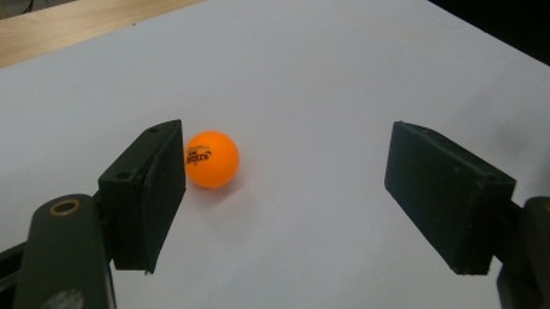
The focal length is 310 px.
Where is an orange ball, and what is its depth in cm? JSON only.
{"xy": [210, 149], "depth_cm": 20.6}
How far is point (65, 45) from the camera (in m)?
0.327
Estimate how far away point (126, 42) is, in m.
0.313
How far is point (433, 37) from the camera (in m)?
0.403
